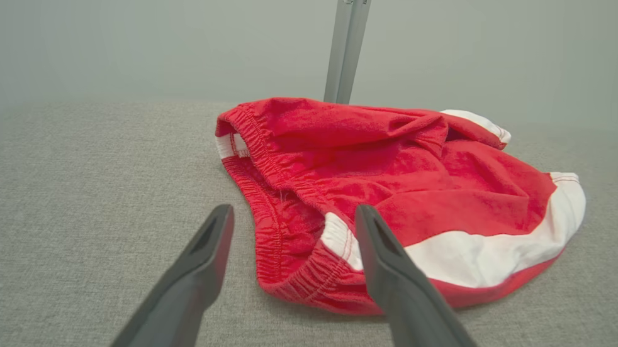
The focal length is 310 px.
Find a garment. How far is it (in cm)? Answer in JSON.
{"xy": [482, 214], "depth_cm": 21.5}
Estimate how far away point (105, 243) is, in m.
0.20
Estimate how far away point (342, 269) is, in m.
0.15
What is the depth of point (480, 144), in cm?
28.1
